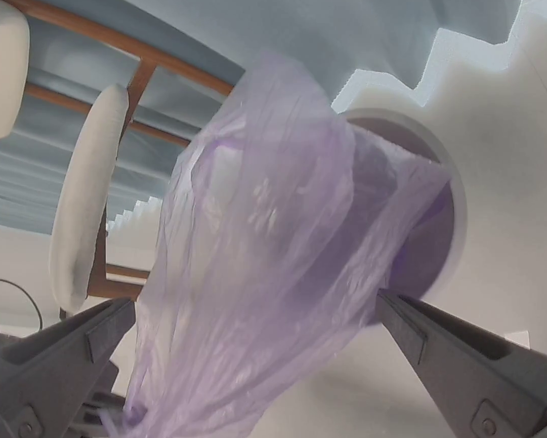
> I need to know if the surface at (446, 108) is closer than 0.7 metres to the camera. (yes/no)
yes
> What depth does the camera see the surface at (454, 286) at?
0.367 metres
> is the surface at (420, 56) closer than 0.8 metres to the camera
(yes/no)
yes
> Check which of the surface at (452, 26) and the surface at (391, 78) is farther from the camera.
the surface at (391, 78)
